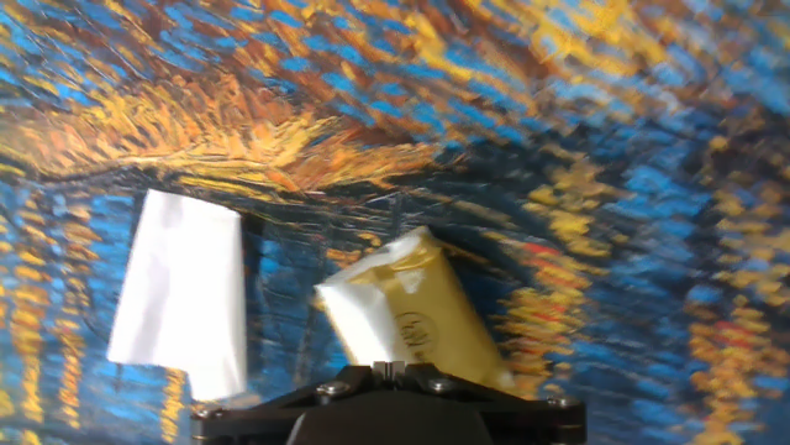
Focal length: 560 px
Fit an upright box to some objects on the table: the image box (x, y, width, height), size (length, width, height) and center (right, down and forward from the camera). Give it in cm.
1. gold packet: [316, 227, 199, 164], [12.1, 8.2, 7.0], [1.5, 7.2, 37.8] cm
2. white paper: [107, 190, 140, 210], [14.1, 10.2, 1.8], [-15.1, 5.6, 41.8] cm

